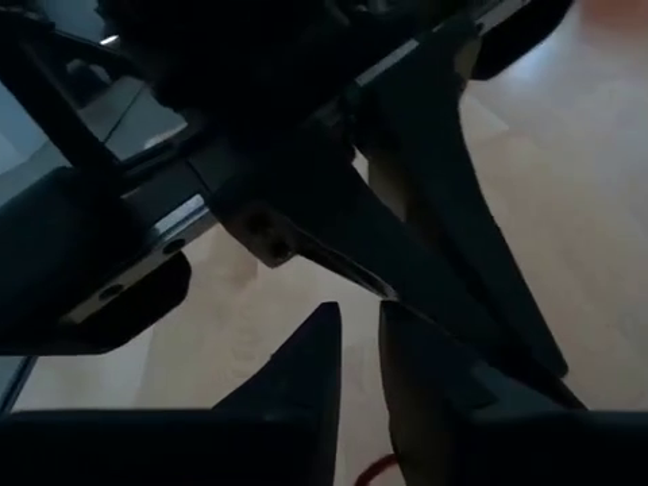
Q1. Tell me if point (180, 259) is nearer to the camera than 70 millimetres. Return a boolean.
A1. false

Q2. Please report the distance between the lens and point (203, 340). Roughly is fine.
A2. Somewhere near 289 millimetres.

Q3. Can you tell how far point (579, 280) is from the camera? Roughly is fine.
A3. Depth: 213 millimetres.

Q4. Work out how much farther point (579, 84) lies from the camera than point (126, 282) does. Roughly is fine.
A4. Around 230 millimetres deeper.

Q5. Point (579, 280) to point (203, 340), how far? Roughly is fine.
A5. ~223 millimetres

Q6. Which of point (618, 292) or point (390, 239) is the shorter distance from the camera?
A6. Closer: point (390, 239)

